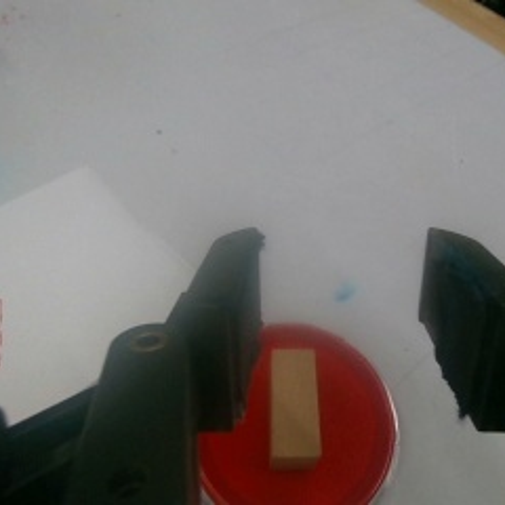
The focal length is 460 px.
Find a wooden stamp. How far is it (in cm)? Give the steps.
Position in the image: (291, 411)
Opposite edges: (295, 348), (295, 468)
Span in the image = 468 − 348 = 120 px
Actual span ≈ 3.7 cm
Depth = focal length × actual span / span in the image = 460 × 3.7 / 120 = 14.2 cm
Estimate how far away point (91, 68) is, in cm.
29.0
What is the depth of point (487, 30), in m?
0.43
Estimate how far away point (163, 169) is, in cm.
24.7
